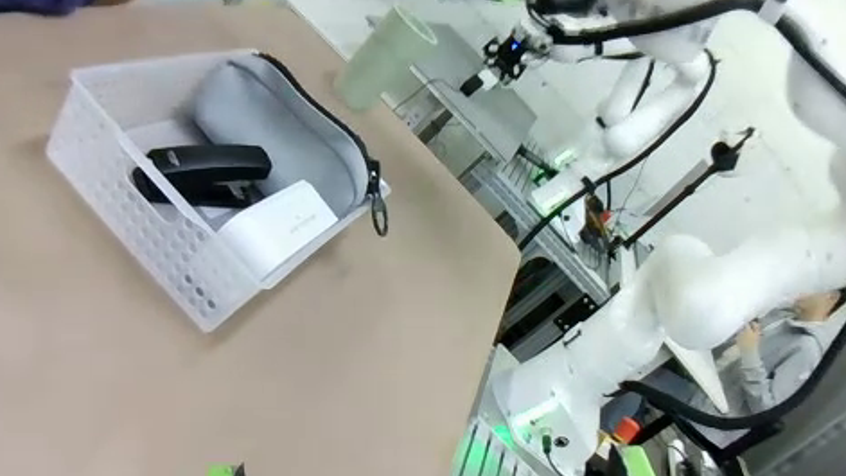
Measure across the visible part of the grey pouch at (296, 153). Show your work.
Actual size ≈ 9.8 cm
Opposite edges: (262, 191), (332, 116)
Apparent size = sqrt((332 - 262)^2 + (191 - 116)^2) = 103 px
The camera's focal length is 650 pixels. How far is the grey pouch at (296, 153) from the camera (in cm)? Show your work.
Depth = focal length * actual size / apparent size = 650 * 9.8 / 103 = 61.8 cm
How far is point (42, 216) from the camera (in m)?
0.42
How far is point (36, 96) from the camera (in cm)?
48.8
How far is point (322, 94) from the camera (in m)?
0.93
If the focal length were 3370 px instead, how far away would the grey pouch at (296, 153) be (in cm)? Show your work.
Depth = focal length * actual size / apparent size = 3370 * 9.8 / 103 = 320.6 cm
